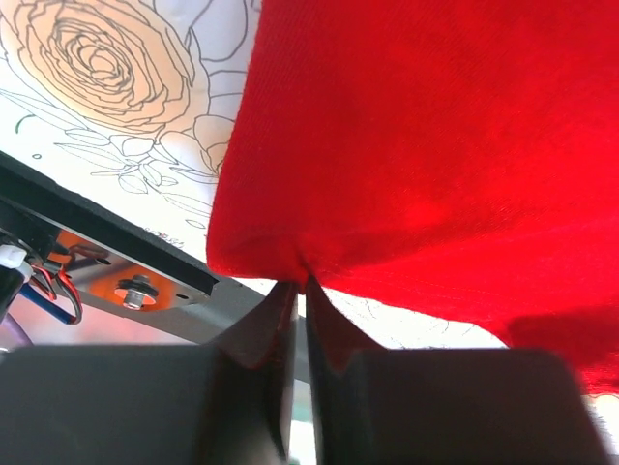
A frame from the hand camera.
Find the depth of the spot at pixel (249, 46). (Unit: centimeters)
Answer:
6.8 cm
Estimate, in the real 3D scene, the distance from the spot at pixel (586, 326) to the spot at pixel (77, 317). (Unit: centimeters)
Answer:
21.9 cm
How far off is the spot at pixel (213, 244) from whoever took this picture? (Unit: centimeters)
Answer:
12.1 cm
The spot at pixel (586, 326) vs the spot at pixel (415, 146), which is nearer the lens?
Answer:
the spot at pixel (415, 146)
How far does the spot at pixel (191, 317) lie from the point of view of this shot? (Unit: centimeters)
Answer:
23.2 cm
Between the spot at pixel (104, 235) and the spot at pixel (77, 317), which is further from where the shot was taken?
Answer:
the spot at pixel (77, 317)
